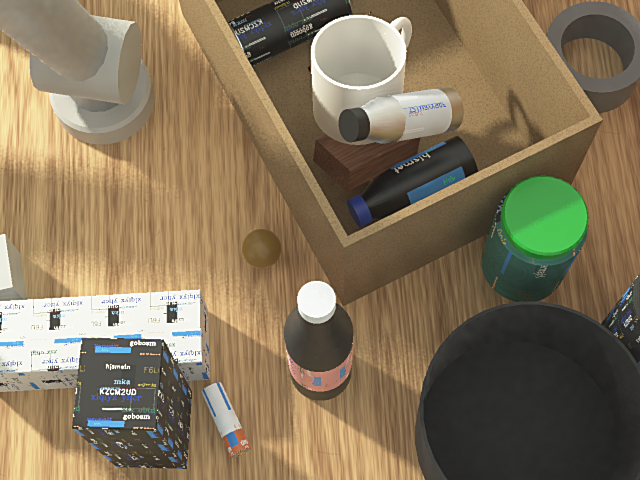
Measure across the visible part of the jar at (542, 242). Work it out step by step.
True size ≈ 8.0 cm
Opposite edges: (494, 218), (574, 259)
Size in the image = √((574 − 494)² + (259 − 218)²) = 90 px
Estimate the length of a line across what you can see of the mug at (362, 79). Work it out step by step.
True size ≈ 8.5 cm
Opposite edges: (312, 77), (403, 82)
Size in the image = √((403 − 312)² + (82 − 77)²) = 91 px
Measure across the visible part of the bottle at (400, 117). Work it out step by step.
True size ≈ 4.2 cm
Opposite edges: (397, 94), (404, 139)
Size in the image = √((404 − 397)² + (139 − 94)²) = 46 px
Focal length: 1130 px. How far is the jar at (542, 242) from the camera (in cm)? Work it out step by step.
Depth = focal length × true size ÷ size in the image = 1130 × 8.0 ÷ 90 = 100.4 cm
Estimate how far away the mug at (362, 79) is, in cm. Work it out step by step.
Depth = focal length × true size ÷ size in the image = 1130 × 8.5 ÷ 91 = 105.5 cm
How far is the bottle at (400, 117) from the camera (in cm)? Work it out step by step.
Depth = focal length × true size ÷ size in the image = 1130 × 4.2 ÷ 46 = 103.2 cm
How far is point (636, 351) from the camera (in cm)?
100.4
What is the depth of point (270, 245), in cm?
110.3
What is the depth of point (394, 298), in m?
1.121
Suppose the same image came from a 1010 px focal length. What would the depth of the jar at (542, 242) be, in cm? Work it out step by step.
Depth = focal length × true size ÷ size in the image = 1010 × 8.0 ÷ 90 = 89.8 cm
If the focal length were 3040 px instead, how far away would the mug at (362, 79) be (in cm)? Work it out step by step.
Depth = focal length × true size ÷ size in the image = 3040 × 8.5 ÷ 91 = 284.0 cm
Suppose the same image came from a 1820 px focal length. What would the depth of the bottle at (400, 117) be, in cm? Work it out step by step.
Depth = focal length × true size ÷ size in the image = 1820 × 4.2 ÷ 46 = 166.2 cm
